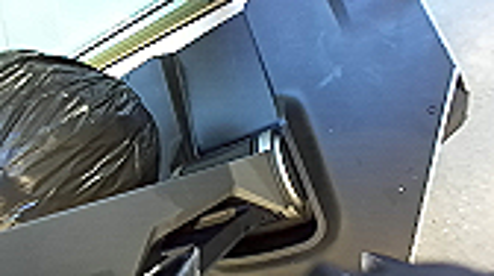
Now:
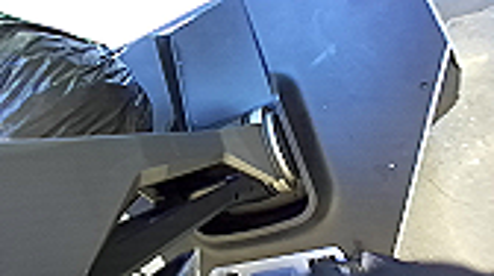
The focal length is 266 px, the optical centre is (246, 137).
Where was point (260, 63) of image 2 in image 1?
[266, 84]
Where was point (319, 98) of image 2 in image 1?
[325, 121]
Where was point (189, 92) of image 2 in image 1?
[195, 112]
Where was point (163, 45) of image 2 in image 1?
[169, 65]
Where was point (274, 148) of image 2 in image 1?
[283, 176]
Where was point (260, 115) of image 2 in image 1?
[268, 142]
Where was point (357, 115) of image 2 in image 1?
[364, 139]
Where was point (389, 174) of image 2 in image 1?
[398, 198]
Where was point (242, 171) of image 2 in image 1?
[253, 203]
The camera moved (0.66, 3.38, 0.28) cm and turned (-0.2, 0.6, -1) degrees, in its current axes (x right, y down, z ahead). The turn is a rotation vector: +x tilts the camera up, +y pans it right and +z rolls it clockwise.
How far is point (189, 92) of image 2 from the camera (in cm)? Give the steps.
In image 1: (195, 112)
Lens distortion: small
Corrected for the turn = (195, 112) rotated by (0.2, -0.6, 1) degrees = (193, 110)
Parallax in y = 110 - 92 = 18 px
Pixels from centre = 110 - 137 = -27 px
Depth = (focal length * move down - pixels from centre * move ahead) / parallax = (266 * 3.38 - (-27) * 0.28) / 18 = (899.08 - (-7.56)) / 18 = 906.64 / 18 = 50.4 cm
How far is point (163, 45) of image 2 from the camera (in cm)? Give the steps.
In image 1: (169, 65)
Lens distortion: small
Corrected for the turn = (169, 65) rotated by (0.2, -0.6, 1) degrees = (167, 62)
Parallax in y = 62 - 45 = 17 px
Pixels from centre = 62 - 137 = -75 px
Depth = (focal length * move down - pixels from centre * move ahead) / parallax = (266 * 3.38 - (-75) * 0.28) / 17 = (899.08 - (-21)) / 17 = 920.08 / 17 = 54.1 cm
